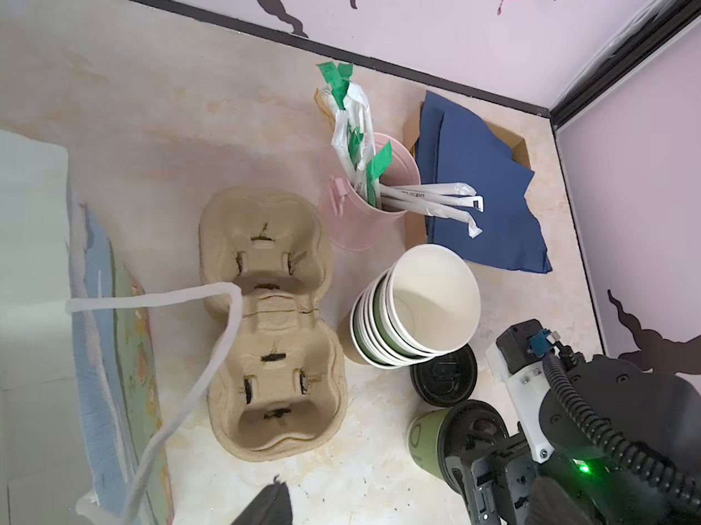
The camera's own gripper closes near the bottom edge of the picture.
Measured from the fingertips, the loose lid is 41.5 centimetres away.
